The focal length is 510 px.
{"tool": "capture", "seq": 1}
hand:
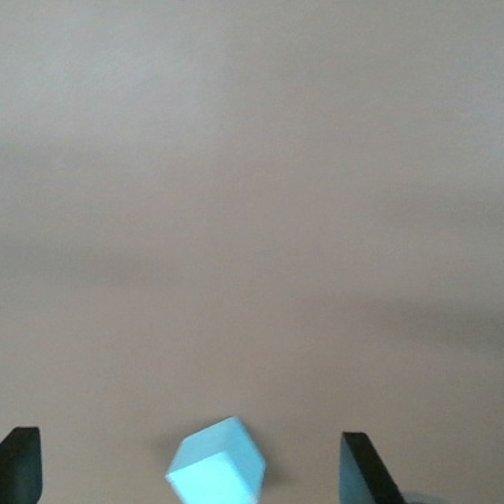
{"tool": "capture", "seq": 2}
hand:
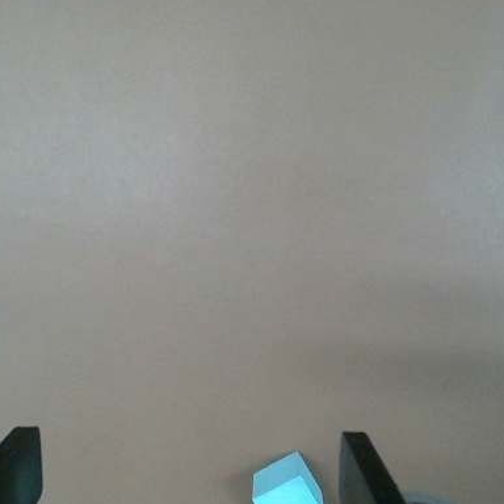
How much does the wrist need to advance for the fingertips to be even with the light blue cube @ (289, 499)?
14.6 inches
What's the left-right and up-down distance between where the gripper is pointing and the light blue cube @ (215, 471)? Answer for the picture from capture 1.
0.1 inches to the right and 5.6 inches down
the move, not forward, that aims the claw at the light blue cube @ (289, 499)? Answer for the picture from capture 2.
3.2 inches to the right and 8.9 inches down
